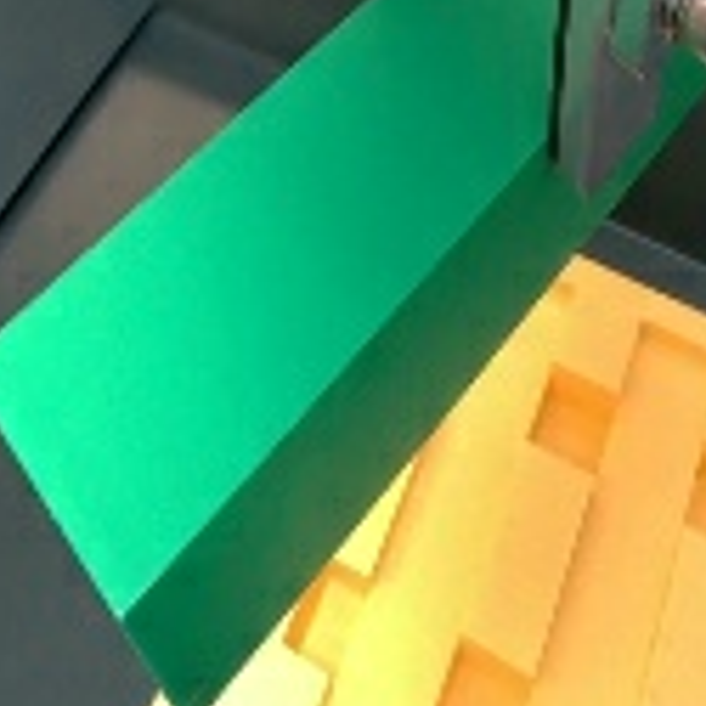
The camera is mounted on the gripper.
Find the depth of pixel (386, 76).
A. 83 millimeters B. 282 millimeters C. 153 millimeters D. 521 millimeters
C.
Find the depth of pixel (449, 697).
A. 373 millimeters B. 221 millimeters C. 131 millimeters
A.
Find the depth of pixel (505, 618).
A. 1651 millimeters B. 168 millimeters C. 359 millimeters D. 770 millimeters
C.
